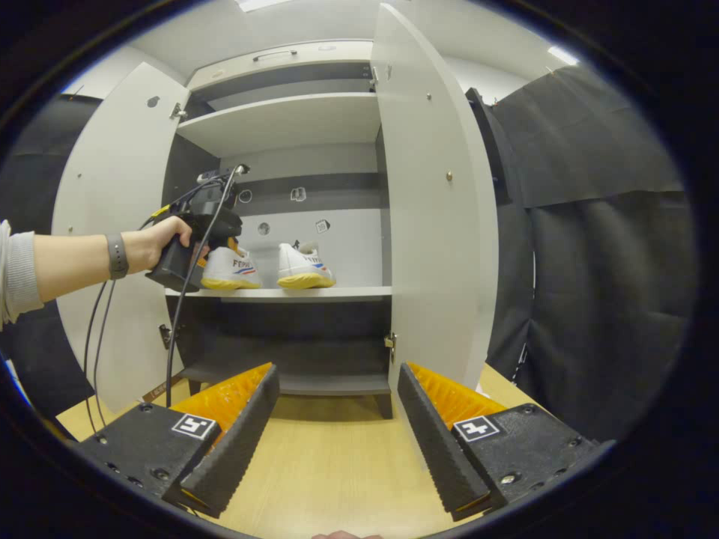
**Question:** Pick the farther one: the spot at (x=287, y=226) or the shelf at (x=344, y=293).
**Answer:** the spot at (x=287, y=226)

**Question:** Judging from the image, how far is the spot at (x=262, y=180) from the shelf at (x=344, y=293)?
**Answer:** 0.507 m

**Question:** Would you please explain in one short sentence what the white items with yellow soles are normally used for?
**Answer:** They are shoes, normally worn on the feet for walking or sports.

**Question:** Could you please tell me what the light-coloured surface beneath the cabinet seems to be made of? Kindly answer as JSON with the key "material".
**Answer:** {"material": "wood"}

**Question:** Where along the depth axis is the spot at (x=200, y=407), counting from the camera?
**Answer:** 0.075 m

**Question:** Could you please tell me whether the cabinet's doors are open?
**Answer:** Yes, they are open.

